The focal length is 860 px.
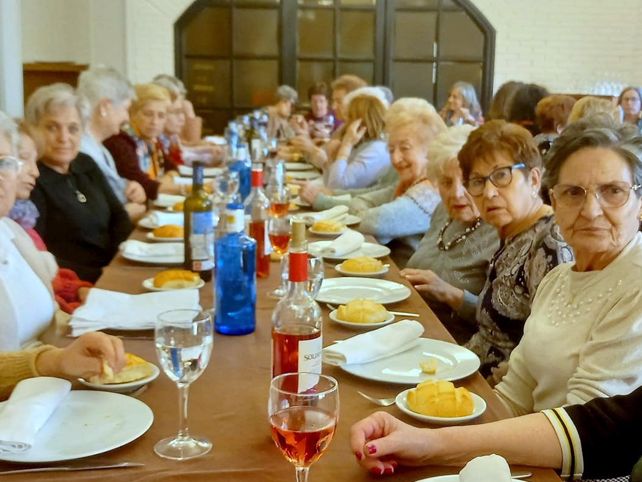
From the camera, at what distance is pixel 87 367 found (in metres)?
1.70

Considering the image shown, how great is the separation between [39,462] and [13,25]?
4.21 meters

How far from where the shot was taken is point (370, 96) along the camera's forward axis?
4.89 metres

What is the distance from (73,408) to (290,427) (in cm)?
64

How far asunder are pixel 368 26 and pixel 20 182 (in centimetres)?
710

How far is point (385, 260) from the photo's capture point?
3.13 metres

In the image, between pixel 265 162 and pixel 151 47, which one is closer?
pixel 265 162

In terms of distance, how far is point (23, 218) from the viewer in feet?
10.8

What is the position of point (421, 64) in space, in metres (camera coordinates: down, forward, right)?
(-1.92, 9.31, 1.10)

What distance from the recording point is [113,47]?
28.7ft

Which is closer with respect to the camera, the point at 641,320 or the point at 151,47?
the point at 641,320

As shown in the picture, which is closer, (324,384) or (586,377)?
(324,384)

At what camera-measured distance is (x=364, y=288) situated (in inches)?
99.3

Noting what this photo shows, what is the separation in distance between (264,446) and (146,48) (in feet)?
26.2

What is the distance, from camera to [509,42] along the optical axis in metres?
9.30

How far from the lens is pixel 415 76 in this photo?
368 inches

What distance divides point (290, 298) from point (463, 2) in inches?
320

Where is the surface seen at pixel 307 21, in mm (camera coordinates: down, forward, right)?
(-2339, 9117, -145)

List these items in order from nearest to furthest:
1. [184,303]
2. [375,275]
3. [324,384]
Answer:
[324,384] < [184,303] < [375,275]

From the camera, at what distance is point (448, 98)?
7.66m

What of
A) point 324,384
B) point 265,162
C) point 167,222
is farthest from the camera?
point 265,162

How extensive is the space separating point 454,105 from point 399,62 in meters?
2.29

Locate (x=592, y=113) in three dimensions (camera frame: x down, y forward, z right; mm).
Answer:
(-319, 2133, 679)
